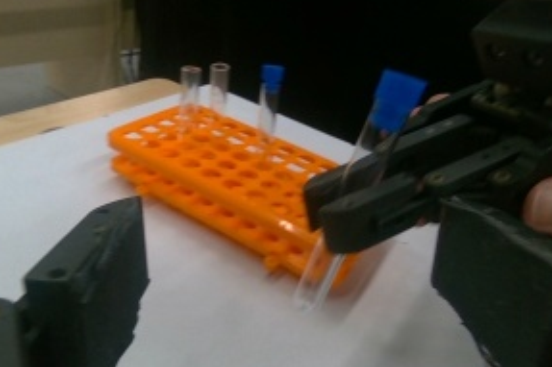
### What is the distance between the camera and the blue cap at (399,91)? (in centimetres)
15.1

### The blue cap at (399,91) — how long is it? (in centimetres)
2.0

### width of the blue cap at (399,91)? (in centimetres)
1.4

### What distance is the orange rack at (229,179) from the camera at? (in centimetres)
34.1

